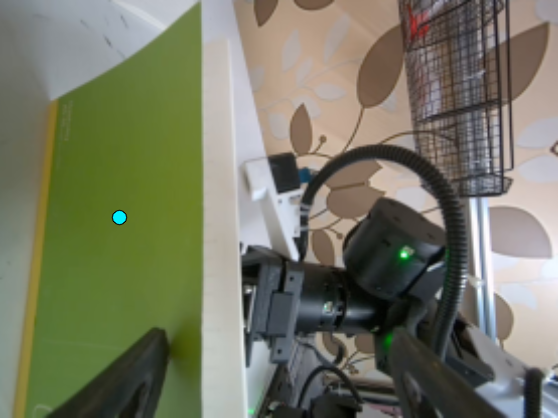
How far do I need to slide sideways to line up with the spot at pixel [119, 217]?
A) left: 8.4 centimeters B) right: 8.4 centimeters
A) left: 8.4 centimeters
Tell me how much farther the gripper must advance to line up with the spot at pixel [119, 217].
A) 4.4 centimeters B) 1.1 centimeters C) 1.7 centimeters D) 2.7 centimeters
A) 4.4 centimeters
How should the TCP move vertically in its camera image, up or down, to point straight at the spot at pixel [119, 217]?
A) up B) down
A) up
